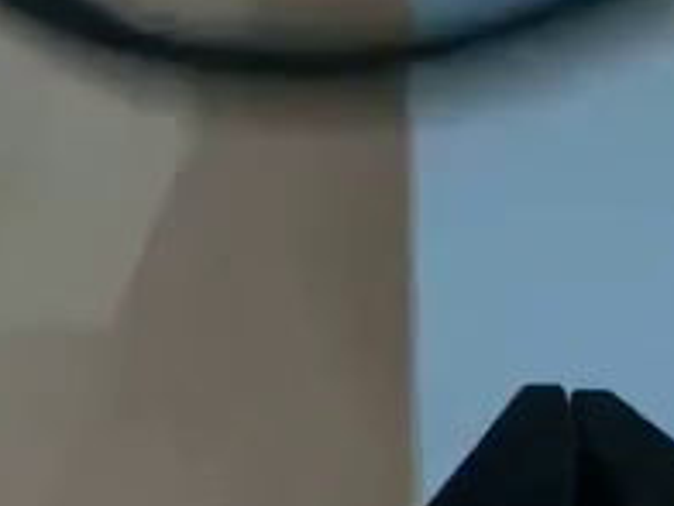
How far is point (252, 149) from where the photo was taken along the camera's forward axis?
0.292 metres

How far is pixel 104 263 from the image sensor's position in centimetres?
28.3

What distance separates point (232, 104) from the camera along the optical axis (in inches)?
11.96

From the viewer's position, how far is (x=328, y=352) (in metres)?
0.249

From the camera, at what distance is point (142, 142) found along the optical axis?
0.305m

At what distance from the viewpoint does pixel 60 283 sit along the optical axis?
0.928 ft

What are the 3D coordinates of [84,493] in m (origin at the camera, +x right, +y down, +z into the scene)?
(-0.053, 0.051, 0.245)

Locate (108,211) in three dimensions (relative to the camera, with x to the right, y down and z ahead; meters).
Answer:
(-0.057, -0.011, 0.293)

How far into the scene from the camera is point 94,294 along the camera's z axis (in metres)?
0.278

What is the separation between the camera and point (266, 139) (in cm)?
29.3

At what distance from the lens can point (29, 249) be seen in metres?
0.293

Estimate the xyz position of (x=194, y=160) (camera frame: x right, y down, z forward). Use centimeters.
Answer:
(-3.6, -2.4, 29.5)
